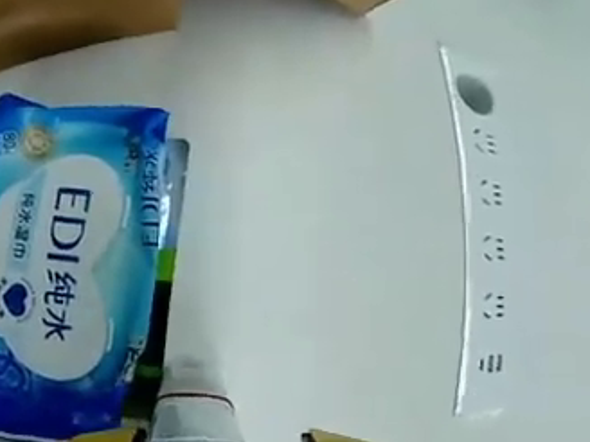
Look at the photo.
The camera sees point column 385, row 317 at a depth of 22.8 centimeters.
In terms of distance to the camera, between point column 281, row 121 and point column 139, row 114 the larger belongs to point column 281, row 121.
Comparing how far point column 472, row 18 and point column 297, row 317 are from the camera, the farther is point column 472, row 18.
